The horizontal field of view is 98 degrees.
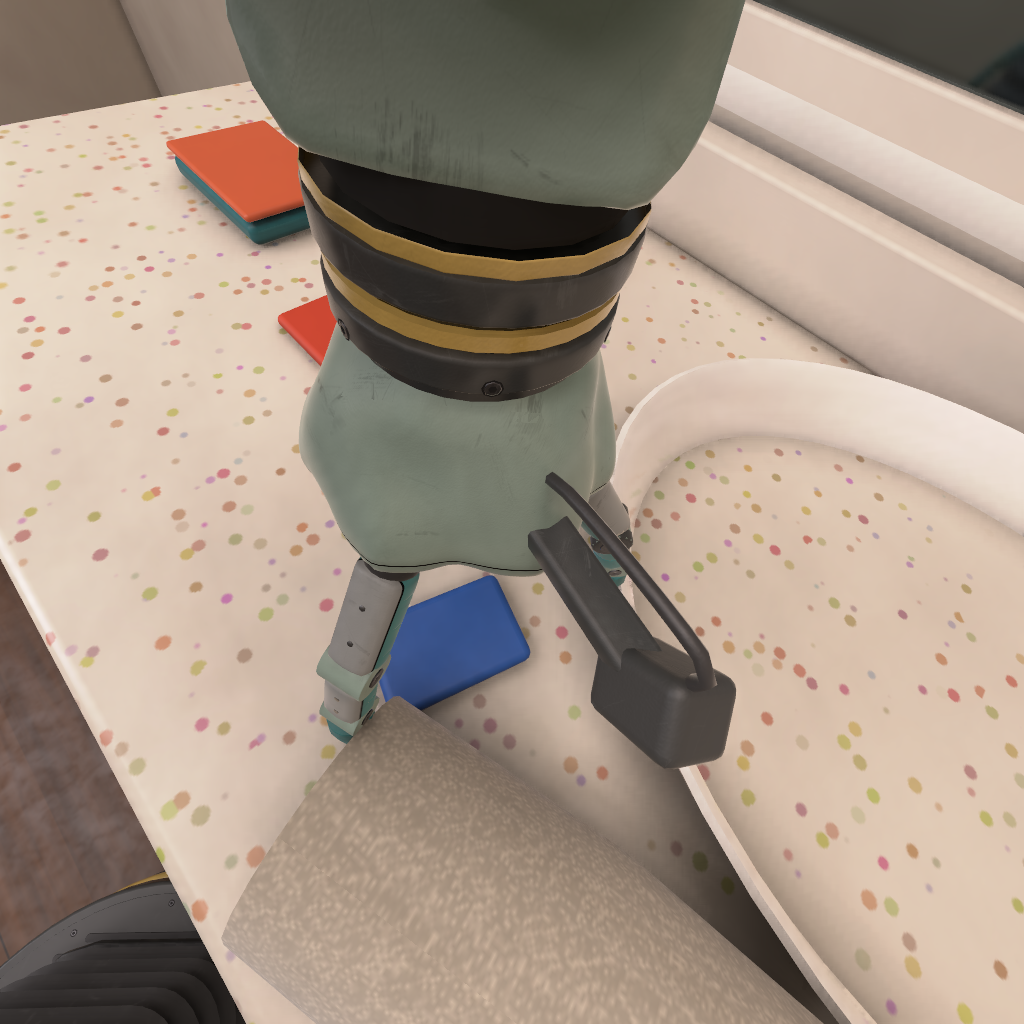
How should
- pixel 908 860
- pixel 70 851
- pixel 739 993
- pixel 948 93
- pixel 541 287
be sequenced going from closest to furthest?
pixel 541 287 < pixel 739 993 < pixel 908 860 < pixel 948 93 < pixel 70 851

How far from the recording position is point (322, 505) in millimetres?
313

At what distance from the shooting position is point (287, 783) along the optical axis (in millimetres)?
234

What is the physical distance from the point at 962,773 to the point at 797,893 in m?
0.142

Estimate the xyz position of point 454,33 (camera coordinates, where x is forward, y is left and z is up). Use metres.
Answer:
(0.047, 0.006, 0.052)

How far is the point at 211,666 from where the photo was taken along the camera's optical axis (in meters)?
0.256

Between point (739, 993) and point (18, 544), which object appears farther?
point (18, 544)

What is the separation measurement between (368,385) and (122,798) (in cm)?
130.6

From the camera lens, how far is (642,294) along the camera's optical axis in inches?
18.76

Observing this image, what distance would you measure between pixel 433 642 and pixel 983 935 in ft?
1.113

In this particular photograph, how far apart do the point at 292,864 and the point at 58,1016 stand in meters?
0.681

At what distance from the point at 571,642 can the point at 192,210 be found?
56.6 centimetres

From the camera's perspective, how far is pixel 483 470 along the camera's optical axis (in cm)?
9.5

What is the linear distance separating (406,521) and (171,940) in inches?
37.83

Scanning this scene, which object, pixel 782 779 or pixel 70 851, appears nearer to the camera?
pixel 782 779

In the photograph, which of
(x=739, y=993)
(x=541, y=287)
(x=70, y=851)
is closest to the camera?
(x=541, y=287)

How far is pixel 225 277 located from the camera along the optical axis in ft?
1.353

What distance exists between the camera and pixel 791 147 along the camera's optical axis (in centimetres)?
44.6

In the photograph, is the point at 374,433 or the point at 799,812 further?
the point at 799,812

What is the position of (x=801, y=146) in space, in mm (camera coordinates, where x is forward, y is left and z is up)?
(441, -290, 366)

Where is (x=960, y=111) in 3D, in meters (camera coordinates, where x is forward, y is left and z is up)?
(0.360, -0.366, 0.327)

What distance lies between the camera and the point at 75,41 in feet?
4.835

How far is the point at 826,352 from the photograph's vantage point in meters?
0.466
